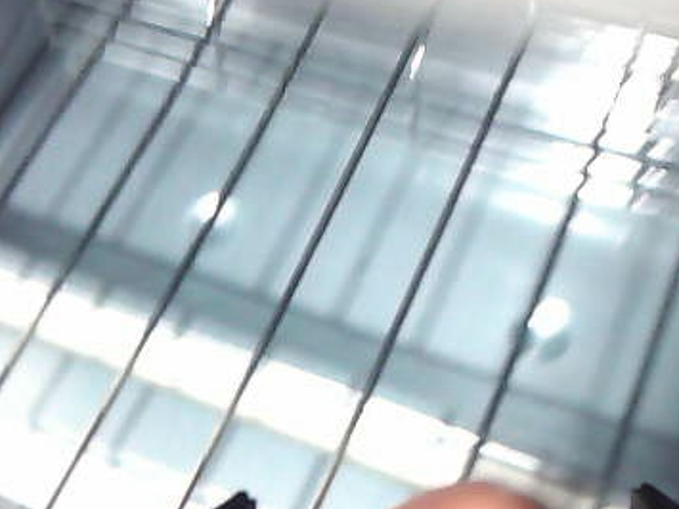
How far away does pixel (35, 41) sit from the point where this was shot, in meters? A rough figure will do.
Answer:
Depth: 0.29 meters.
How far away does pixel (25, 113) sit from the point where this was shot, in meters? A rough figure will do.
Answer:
Depth: 0.28 meters.
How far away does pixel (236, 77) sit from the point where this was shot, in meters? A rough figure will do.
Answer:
Depth: 0.28 meters.
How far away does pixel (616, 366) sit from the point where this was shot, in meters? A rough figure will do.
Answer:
Depth: 0.21 meters.
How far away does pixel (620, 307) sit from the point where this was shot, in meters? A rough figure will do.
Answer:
Depth: 0.22 meters.
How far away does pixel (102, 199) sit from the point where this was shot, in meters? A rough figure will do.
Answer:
Depth: 0.27 meters.
